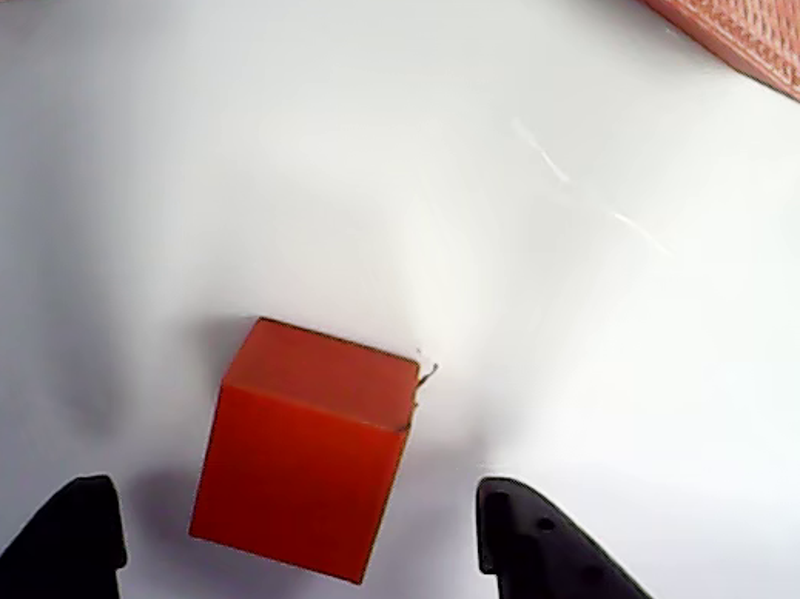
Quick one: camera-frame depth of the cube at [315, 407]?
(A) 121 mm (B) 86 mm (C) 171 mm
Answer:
B
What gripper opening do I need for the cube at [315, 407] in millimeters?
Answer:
19 mm
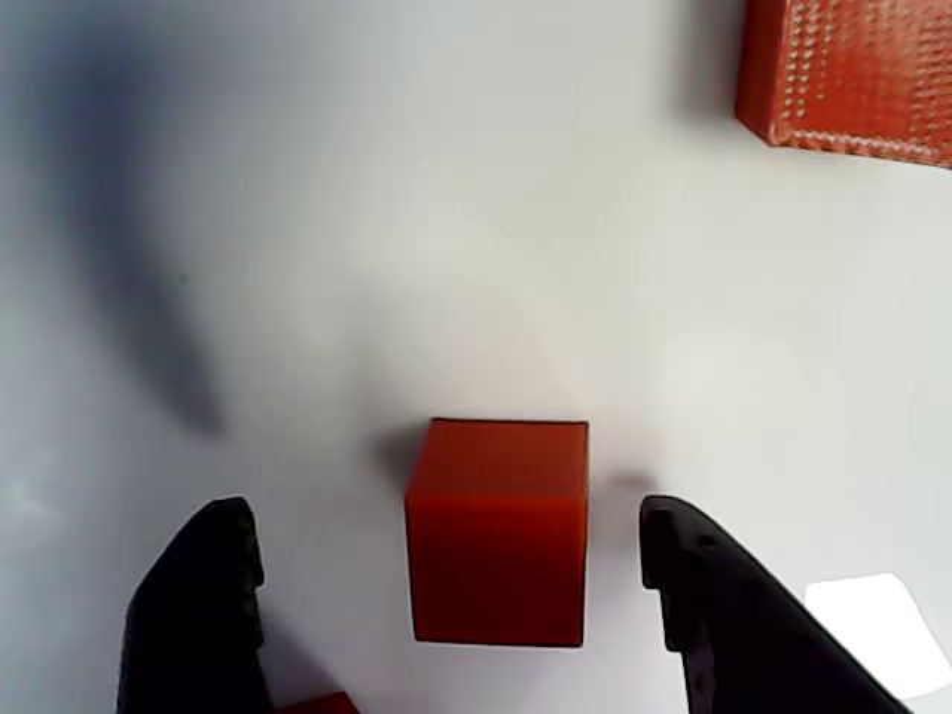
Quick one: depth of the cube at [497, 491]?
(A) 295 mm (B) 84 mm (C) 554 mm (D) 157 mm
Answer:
B
